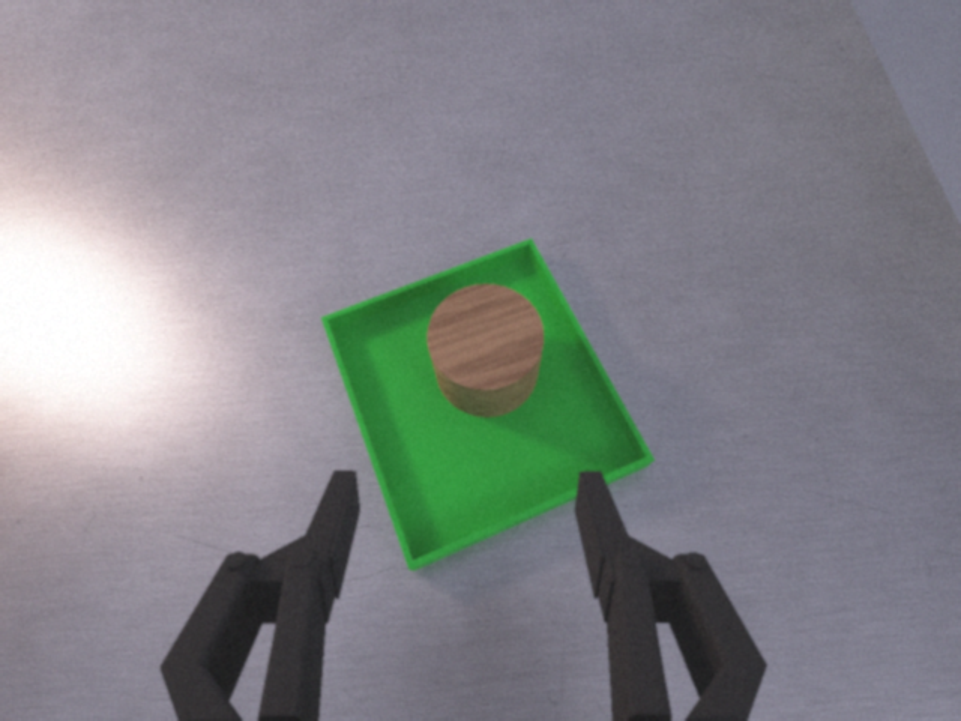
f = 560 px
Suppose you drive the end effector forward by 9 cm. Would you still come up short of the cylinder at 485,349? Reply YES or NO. YES.
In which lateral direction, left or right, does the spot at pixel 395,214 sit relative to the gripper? Left, that's it.
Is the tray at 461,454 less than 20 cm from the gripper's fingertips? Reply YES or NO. YES.
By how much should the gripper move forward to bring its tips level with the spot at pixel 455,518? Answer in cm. That'd be 8.2 cm.
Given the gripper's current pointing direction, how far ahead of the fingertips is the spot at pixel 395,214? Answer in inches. Looks like 9.3 in.
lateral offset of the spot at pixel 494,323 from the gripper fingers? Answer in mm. That's 12 mm to the right.
